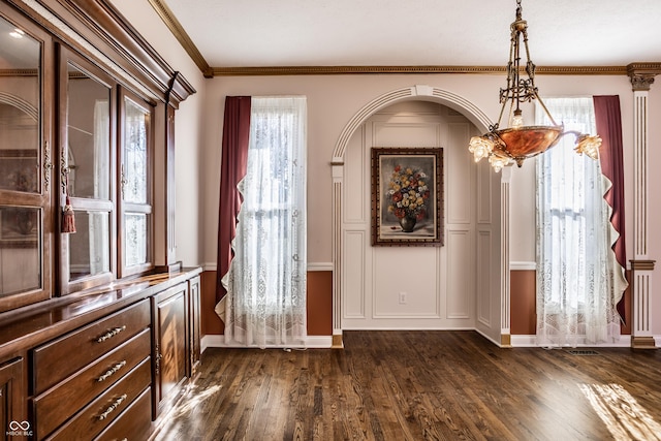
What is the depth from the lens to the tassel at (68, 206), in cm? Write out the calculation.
Edges: (66, 176), (63, 233)
Real size across the line of sight ≈ 27.7 cm
Size in the image = sqrt((66 - 63)^2 + (233 - 176)^2) = 57 px
Focal length ≈ 380 px
Depth = focal length * real size / size in the image = 380 * 27.7 / 57 = 184.7 cm
